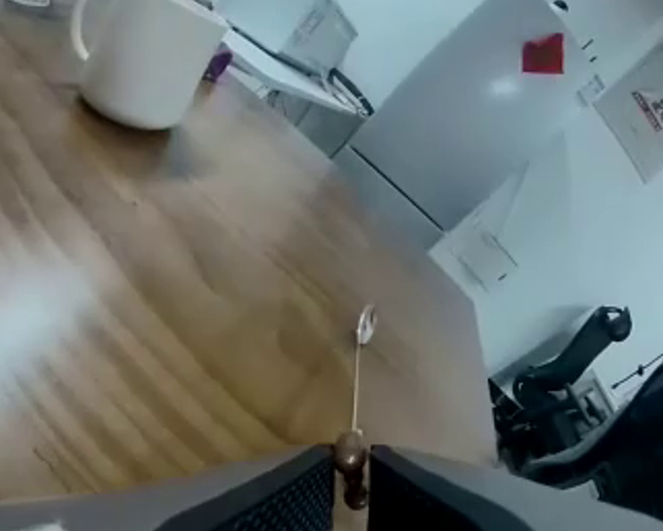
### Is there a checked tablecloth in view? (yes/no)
No

### Compute the depth of the point at x=367, y=408 in camera coordinates. Answer in metres.
0.17 m

### How far are the point at x=497, y=363 and the point at x=313, y=245 from each other in metres?
1.64 m

